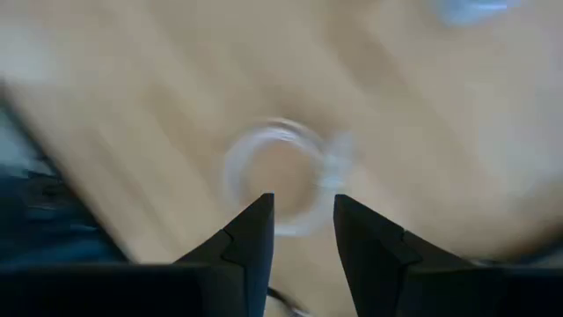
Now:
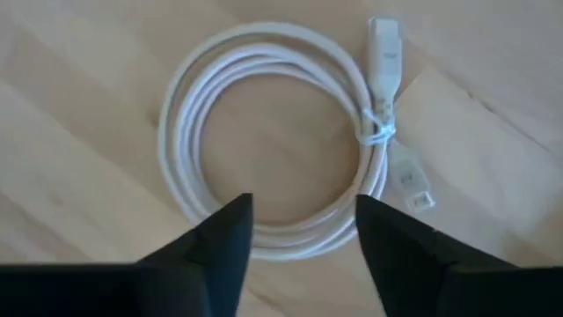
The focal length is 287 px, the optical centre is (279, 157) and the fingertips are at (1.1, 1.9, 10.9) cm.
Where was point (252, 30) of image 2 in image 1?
[276, 121]
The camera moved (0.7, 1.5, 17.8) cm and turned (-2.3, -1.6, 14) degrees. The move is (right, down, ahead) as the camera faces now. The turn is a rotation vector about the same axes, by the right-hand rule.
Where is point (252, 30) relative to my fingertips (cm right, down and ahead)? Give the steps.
Same point in image 1: (276, 121)
Lens distortion: small
Corrected for the turn = (276, 121) rotated by (2.3, 1.6, -14) degrees = (274, 110)
Disparity in y = 110 - 30 = 80 px
Pixels from centre = 110 - 157 = -47 px
Depth = (focal length * move down - pixels from centre * move ahead) / disparity = (287 * 1.5 - (-47) * 17.8) / 80 = (430.5 - (-836.6)) / 80 = 1267.1 / 80 = 15.8 cm
Right of the camera = (x - centre x) * depth / focal length = (252 - 279) * 15.8 / 287 = -1.5 cm
Down from the camera = (y - centre y) * depth / focal length = (30 - 157) * 15.8 / 287 = -7.0 cm
From the fingertips = (right, down, depth) - fingertips = (-1.5, -7.0, 15.8) - (1.1, 1.9, 10.9) = (-2.6, -8.9, 4.9) cm
Is that point where the fingertips would close? no
